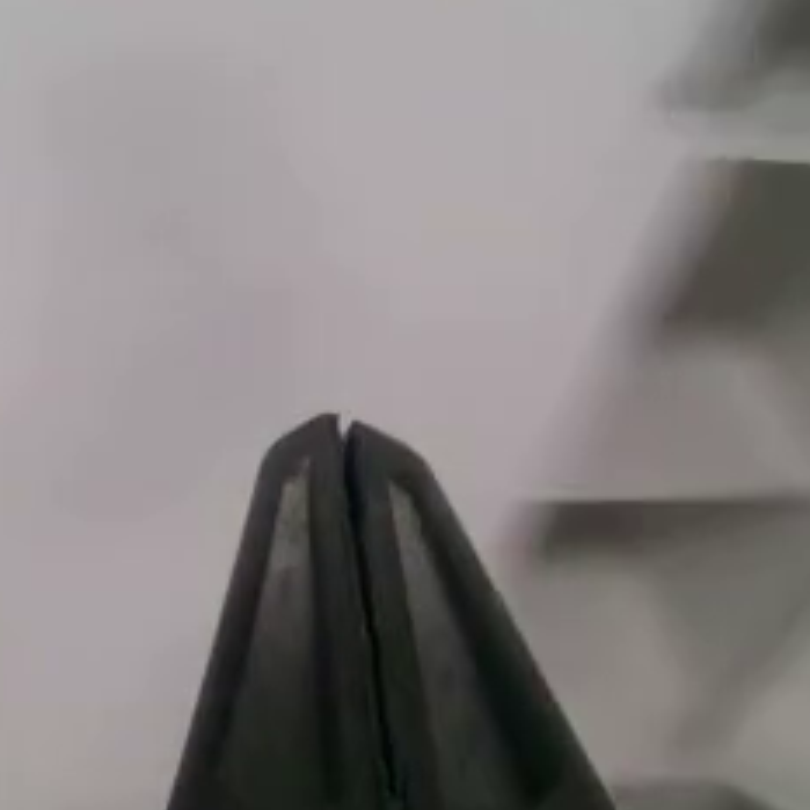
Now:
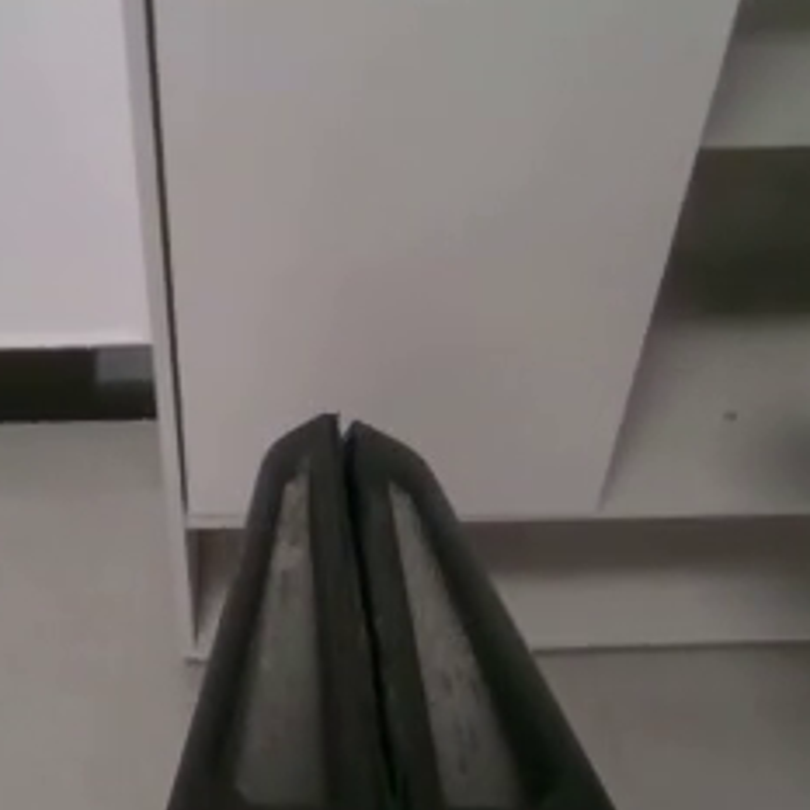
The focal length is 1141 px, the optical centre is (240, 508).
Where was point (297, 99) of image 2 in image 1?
[4, 723]
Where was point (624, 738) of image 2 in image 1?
out of view
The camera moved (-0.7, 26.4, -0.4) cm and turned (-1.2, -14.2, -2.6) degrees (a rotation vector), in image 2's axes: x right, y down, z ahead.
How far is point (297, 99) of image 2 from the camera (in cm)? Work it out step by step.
In image 1: (4, 723)
Lens distortion: small
Without the rotation = (4, 723) rotated by (1.2, 14.2, 2.6) degrees = (282, 690)
Parallax in y = 690 - 99 = 591 px
Pixels from centre = 690 - 508 = 182 px
Depth = (focal length · move down - pixels from centre · move ahead) / parallax = (1141 · 26.4 - 182 · (-0.4)) / 591 = (30122.4 - (-72.8)) / 591 = 30195.2 / 591 = 51.1 cm
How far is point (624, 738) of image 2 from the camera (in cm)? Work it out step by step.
In image 1: out of view, so can't triangulate
Depth ≈ 75.9 cm
